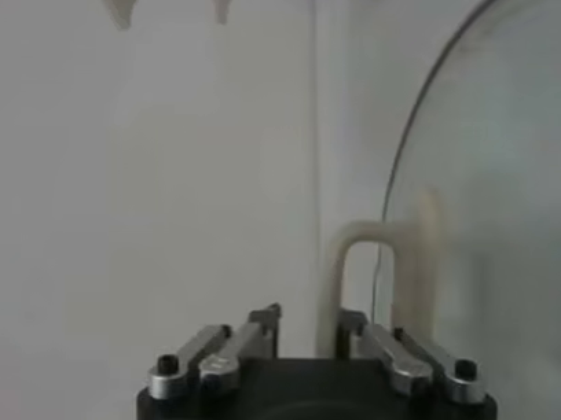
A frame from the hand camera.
which is nearer, the spot at pixel (332,56) or the handle at (373,279)
[A] the spot at pixel (332,56)
[B] the handle at (373,279)
Answer: B
what is distance of the spot at pixel (72,298) to the camera
[A] 101.7 cm
[B] 56.4 cm
Answer: B
For the log: distance between the handle at (373,279) and the spot at pixel (70,358)?
[A] 5.6 cm
[B] 39.8 cm
[C] 10.8 cm
[D] 20.8 cm
Answer: B
Depth of the spot at pixel (517,236) from the viewer?
[A] 8.4 cm
[B] 21.0 cm
[C] 13.2 cm
Answer: B
From this vantage point, how far off is the spot at pixel (26,242)?
[A] 118.0 cm
[B] 55.6 cm
Answer: B
